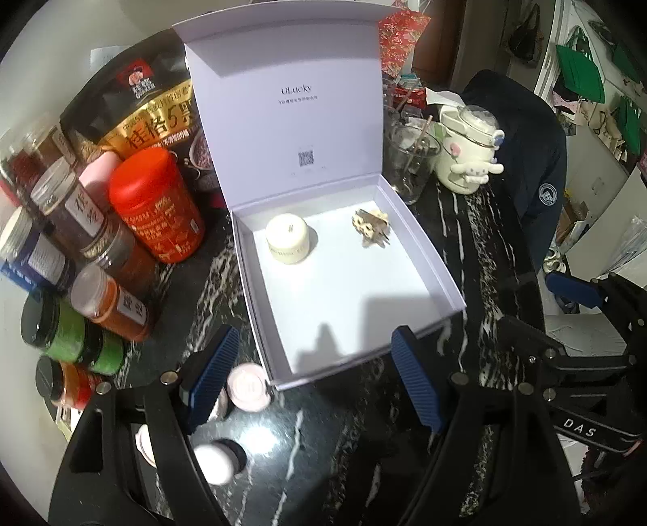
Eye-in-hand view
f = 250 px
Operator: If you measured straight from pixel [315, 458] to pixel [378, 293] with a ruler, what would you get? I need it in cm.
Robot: 22 centimeters
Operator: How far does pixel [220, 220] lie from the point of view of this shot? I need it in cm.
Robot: 38 centimeters
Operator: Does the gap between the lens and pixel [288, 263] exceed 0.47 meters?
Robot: No
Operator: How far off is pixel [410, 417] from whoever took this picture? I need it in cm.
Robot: 23 centimeters
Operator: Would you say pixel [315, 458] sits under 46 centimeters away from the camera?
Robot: Yes
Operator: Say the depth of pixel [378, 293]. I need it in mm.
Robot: 311 millimeters
